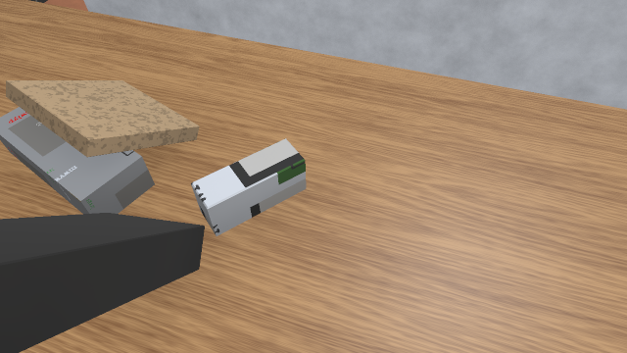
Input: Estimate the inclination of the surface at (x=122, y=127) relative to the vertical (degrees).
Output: 59 degrees
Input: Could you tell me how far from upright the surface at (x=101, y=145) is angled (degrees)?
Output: 0 degrees
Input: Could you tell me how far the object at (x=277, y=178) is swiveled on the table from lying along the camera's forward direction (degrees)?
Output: 56 degrees
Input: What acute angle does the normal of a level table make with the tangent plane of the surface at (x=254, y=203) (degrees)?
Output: 0 degrees
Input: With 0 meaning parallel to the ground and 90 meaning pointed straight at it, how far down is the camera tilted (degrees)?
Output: 50 degrees
